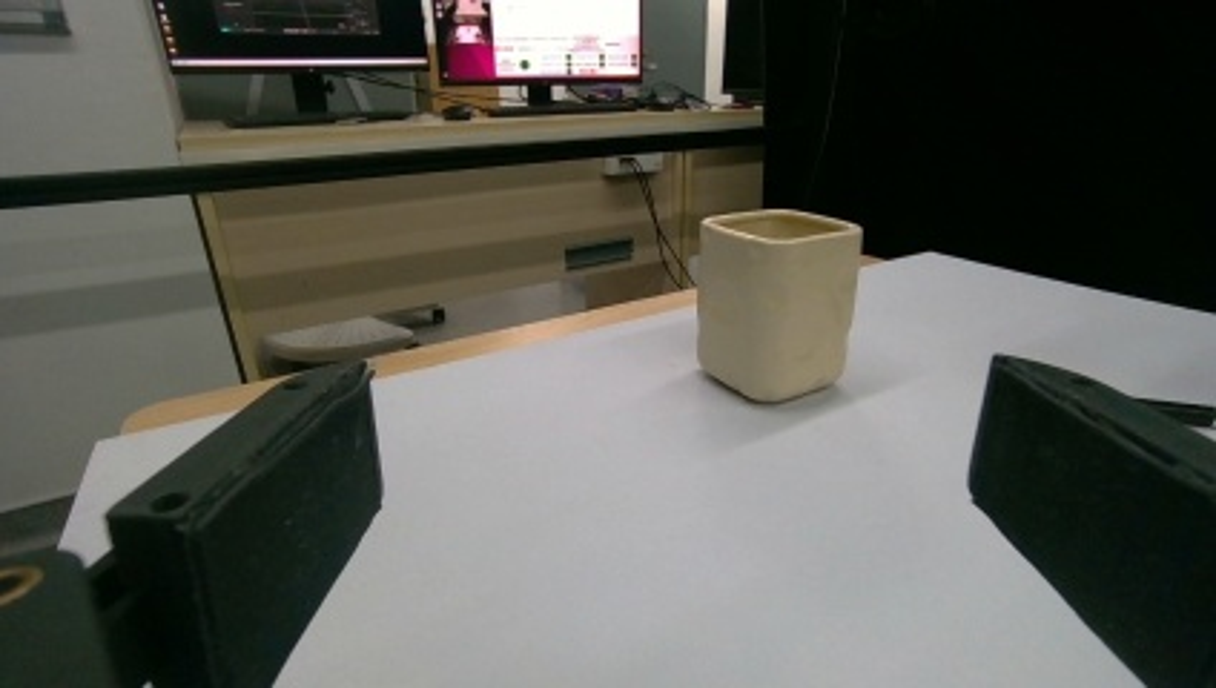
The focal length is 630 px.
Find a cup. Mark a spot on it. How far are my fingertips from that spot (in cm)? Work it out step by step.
Where the fingertips would meet: at (662, 385), depth ≈ 11.4 cm
Cup: at (775, 302), depth ≈ 36.5 cm
Ahead = object depth - fingertip depth = 36.5 - 11.4 = 25.1 cm
Right of the fingertips ≈ 8.8 cm
Down from the fingertips ≈ -3.2 cm
Total distance = √(ahead² + right² + down²) = √(25.1² + 8.8² + (-3.2)²) = 26.8 cm
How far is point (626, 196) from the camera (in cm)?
167.7
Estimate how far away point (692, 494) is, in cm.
31.4
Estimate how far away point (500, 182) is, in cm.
150.2
